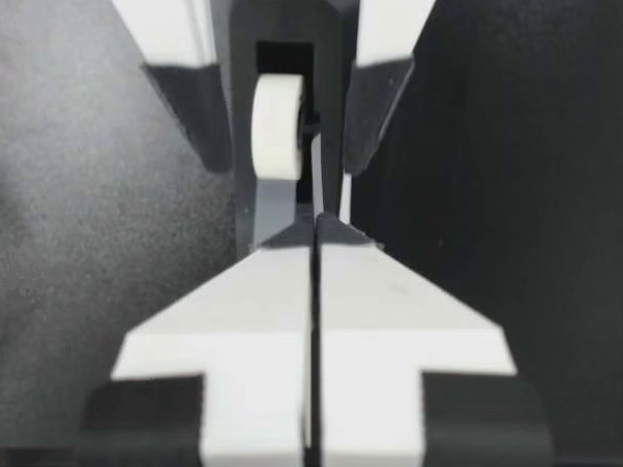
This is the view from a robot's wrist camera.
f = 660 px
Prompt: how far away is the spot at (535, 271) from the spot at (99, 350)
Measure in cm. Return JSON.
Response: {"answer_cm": 25.6}

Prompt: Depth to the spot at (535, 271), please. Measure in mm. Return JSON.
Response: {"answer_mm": 359}

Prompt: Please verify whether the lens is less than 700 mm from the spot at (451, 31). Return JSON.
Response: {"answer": true}

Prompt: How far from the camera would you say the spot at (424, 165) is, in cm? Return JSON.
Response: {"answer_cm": 35.4}

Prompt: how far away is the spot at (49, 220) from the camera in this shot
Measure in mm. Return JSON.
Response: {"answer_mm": 382}

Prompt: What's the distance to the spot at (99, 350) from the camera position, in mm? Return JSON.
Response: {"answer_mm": 394}

